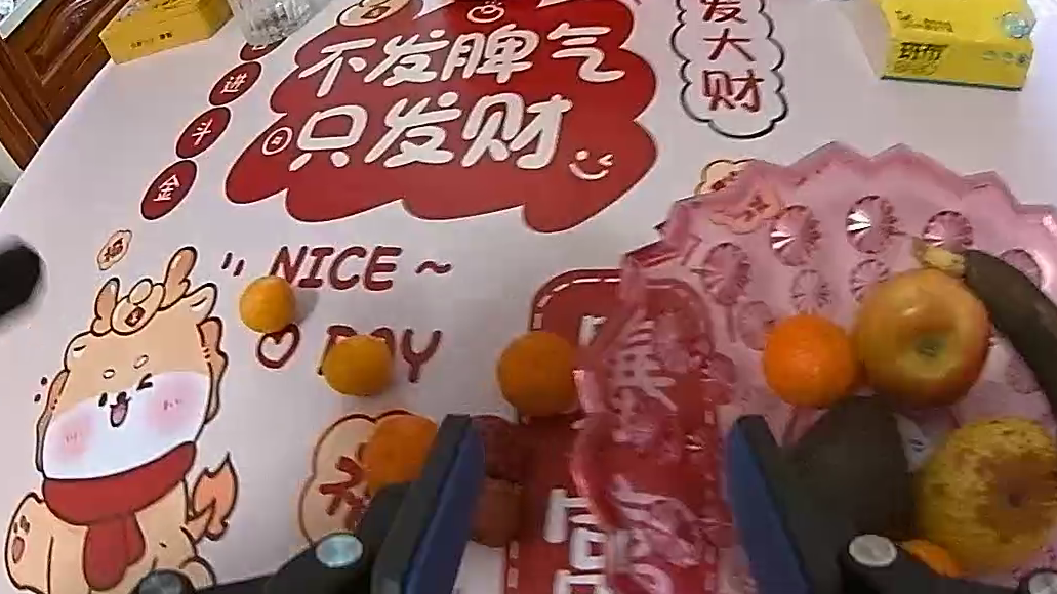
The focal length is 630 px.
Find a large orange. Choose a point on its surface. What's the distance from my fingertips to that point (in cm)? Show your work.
Where the fingertips would meet: at (607, 438), depth ~ 12.9 cm
Large orange: at (808, 364), depth ~ 24.9 cm
Ahead = object depth - fingertip depth = 24.9 - 12.9 = 12.0 cm
Right of the fingertips ~ 8.5 cm
Down from the fingertips ~ 0.4 cm
Straight-line distance = sqrt(ahead**2 + right**2 + down**2) = sqrt(12.0**2 + 8.5**2 + 0.4**2) = 14.7 cm
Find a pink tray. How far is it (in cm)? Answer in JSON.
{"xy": [774, 243], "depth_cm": 28.9}
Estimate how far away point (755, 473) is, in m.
0.098
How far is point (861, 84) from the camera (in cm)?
42.4
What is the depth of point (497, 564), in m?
0.250
